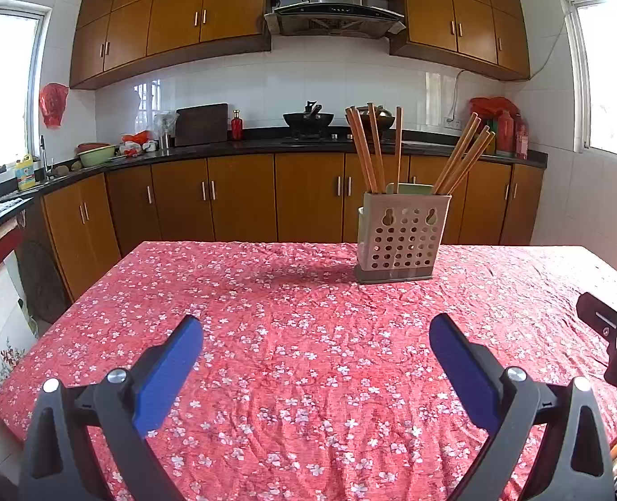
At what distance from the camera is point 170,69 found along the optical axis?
1.626 m

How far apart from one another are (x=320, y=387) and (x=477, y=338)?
20.7 cm

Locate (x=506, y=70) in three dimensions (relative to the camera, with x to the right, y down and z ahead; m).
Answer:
(1.498, -1.357, 1.343)

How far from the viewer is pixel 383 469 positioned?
0.528 ft

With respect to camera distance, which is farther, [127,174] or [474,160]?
[127,174]

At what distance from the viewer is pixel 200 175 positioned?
1.441 meters

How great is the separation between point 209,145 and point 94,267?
1091 millimetres

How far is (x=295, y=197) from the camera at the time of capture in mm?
1519

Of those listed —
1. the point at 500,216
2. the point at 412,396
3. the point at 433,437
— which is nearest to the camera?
the point at 433,437

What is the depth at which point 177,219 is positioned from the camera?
5.077 ft

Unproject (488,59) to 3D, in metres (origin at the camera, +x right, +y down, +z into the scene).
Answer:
(1.275, -1.359, 1.290)

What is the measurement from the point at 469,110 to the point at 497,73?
44.4cm

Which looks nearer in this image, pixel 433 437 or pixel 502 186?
pixel 433 437

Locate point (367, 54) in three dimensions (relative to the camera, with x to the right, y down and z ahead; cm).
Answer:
(42.5, -144.8, 163.3)

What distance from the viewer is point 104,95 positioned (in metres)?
1.643

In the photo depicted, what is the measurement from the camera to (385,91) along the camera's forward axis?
175.1cm

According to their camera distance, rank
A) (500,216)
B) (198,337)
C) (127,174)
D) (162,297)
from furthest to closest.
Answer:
(500,216) → (127,174) → (162,297) → (198,337)

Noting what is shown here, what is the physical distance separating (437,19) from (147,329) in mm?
2145

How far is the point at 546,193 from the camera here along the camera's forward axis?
1438mm

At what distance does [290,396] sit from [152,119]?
231.5 centimetres

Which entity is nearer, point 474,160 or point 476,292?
point 474,160

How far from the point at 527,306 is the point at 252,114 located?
6.539 feet

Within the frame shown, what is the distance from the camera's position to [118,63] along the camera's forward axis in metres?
1.250
